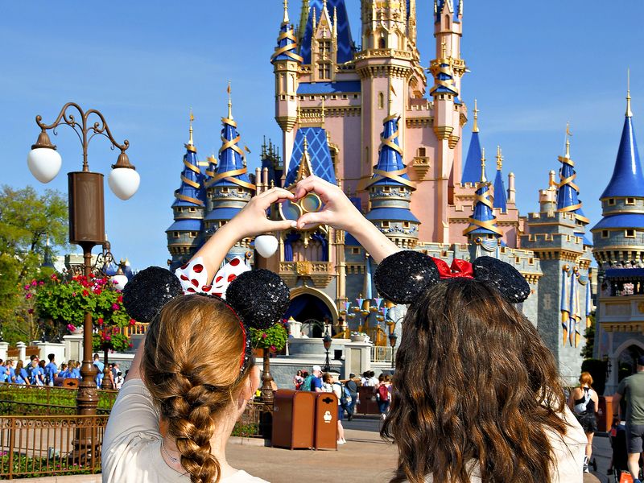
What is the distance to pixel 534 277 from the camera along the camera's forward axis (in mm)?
48688

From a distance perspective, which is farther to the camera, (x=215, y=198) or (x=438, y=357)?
(x=215, y=198)

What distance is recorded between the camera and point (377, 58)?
53.7 m

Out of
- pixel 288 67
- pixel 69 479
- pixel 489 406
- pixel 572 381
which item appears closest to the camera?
pixel 489 406

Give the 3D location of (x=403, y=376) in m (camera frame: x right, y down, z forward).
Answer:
(0.17, 0.28, 2.11)

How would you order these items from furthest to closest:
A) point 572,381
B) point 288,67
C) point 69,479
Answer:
point 288,67 → point 572,381 → point 69,479

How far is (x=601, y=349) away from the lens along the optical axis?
3744cm

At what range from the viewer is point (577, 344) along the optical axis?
4925cm

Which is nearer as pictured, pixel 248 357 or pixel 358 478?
pixel 248 357

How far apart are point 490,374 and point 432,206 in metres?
52.5

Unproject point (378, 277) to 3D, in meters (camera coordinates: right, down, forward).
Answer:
(0.18, 0.12, 3.26)

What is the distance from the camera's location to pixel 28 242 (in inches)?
1946

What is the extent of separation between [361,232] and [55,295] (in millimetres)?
15641

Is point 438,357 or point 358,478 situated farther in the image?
point 358,478

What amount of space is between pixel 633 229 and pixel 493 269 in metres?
43.2

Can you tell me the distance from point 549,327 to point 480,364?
4755 cm

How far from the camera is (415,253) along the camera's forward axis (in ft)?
10.5

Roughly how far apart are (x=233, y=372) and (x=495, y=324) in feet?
1.85

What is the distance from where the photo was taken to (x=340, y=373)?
35844 mm

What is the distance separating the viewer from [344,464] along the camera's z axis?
1291 centimetres

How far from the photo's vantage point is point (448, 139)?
54781 millimetres

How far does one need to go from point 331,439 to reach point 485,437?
12970 millimetres

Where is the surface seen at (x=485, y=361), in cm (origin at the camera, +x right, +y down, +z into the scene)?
(34, 25, 206)
